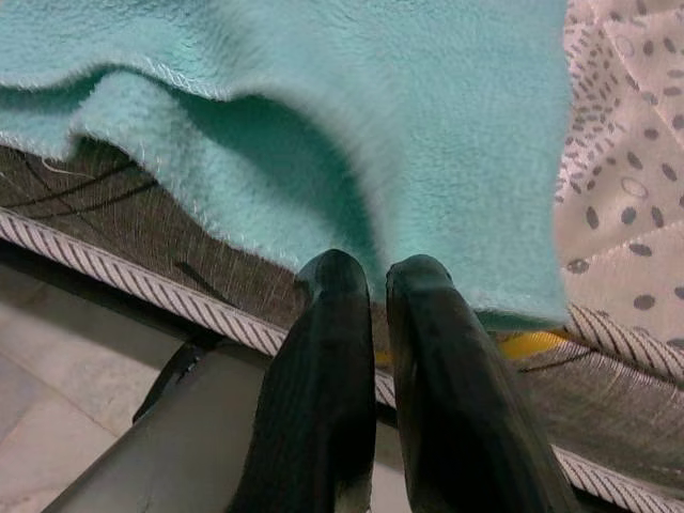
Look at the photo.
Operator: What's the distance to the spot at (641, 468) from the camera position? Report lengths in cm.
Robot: 18.4 centimetres
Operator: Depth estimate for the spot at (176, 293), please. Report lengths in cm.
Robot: 18.1 centimetres
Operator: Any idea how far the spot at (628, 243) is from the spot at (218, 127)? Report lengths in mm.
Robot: 150 millimetres
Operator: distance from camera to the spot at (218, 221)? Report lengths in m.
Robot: 0.113 metres
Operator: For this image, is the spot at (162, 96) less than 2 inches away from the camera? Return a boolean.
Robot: false
